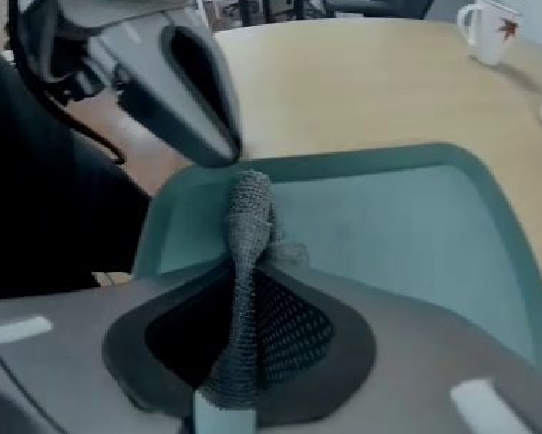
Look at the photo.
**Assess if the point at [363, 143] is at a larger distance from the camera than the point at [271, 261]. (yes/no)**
yes

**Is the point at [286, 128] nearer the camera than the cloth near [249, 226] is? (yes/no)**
no

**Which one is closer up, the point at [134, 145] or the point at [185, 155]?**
the point at [185, 155]

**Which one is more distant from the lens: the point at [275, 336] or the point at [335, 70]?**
the point at [335, 70]

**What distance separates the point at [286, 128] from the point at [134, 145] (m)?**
roughly 1.627 meters

